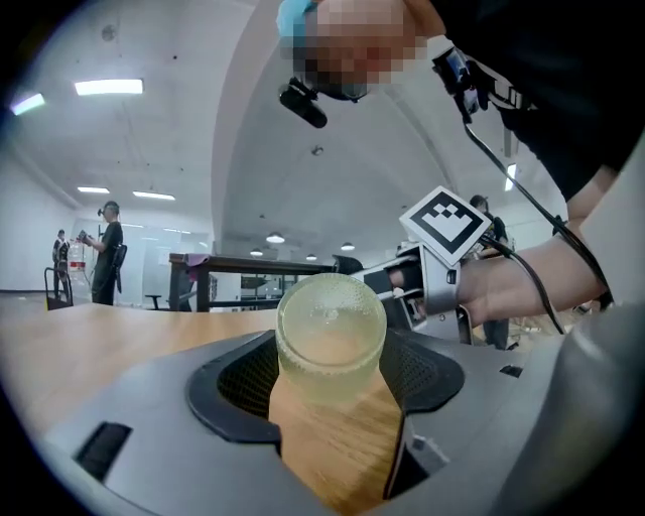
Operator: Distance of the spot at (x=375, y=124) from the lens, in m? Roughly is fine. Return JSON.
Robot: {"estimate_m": 2.0}
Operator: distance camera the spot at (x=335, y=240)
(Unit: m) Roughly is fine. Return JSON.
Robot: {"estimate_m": 6.7}
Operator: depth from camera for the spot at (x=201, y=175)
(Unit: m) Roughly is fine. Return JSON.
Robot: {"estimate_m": 3.0}
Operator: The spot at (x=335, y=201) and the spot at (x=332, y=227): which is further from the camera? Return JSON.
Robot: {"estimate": "spot at (x=332, y=227)"}
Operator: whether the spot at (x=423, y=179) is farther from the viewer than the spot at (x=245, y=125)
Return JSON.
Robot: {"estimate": true}
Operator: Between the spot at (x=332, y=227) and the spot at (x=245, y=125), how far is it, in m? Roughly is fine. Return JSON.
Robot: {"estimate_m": 4.3}
